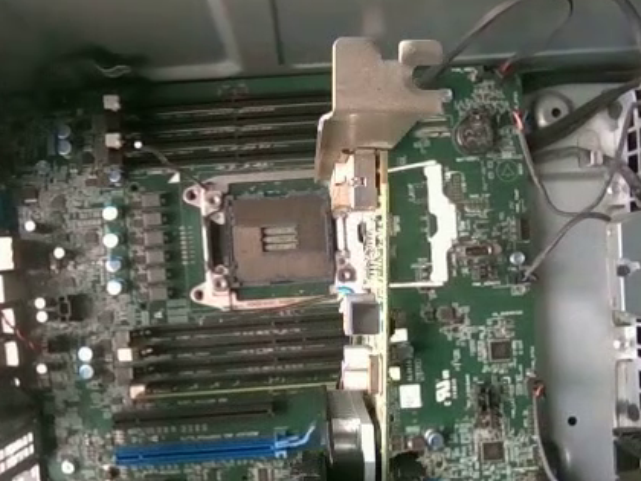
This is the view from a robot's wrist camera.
[request] Depth of pixel x=399, y=121 from the viewer (metres)?
[reply] 0.137 metres
[request] How far does the camera sit from pixel x=2, y=55 (metres)?
[reply] 0.298 metres
[request] What's the camera's distance to pixel x=565, y=197 (metres)?
[reply] 0.362 metres
[request] How much distance lies between pixel x=440, y=380 and pixel x=237, y=396, point to point (metres)?
[reply] 0.116 metres
[request] From the camera, how far is pixel x=319, y=26 (metres)?
[reply] 0.290 metres
